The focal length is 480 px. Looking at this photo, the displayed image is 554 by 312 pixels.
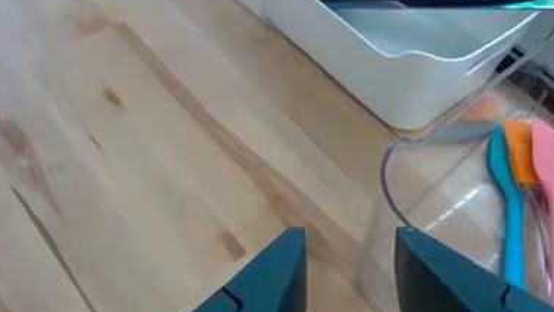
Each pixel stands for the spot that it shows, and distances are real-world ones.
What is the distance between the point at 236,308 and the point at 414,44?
37.7 cm

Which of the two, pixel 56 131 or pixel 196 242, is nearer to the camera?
pixel 196 242

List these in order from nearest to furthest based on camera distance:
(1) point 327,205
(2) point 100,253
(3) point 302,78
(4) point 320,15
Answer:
(2) point 100,253, (1) point 327,205, (4) point 320,15, (3) point 302,78

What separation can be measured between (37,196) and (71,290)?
0.068 meters

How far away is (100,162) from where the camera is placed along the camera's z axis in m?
0.321

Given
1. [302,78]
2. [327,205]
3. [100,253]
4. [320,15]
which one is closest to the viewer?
[100,253]

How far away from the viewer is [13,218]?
11.54 inches

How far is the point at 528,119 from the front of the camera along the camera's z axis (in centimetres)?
37.2

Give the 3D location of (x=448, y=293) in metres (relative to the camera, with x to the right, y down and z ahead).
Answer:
(0.028, 0.022, 0.075)

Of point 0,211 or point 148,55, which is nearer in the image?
point 0,211

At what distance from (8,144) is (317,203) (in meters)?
0.203

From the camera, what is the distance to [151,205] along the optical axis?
12.01 inches

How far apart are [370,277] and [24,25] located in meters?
0.322

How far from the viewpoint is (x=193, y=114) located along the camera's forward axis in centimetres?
35.1

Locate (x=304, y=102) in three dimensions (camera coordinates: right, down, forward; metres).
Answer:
(0.021, -0.041, 0.367)

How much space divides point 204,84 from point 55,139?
108mm

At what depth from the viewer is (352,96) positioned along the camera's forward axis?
37.4 cm

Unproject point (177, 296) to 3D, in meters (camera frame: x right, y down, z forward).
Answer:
(-0.055, 0.079, 0.272)

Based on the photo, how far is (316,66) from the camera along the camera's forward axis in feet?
1.277

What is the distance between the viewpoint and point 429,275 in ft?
0.272

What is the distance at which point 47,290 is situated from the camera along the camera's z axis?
269 millimetres

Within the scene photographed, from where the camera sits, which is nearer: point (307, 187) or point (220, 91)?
point (307, 187)

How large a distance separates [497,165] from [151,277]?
245 mm
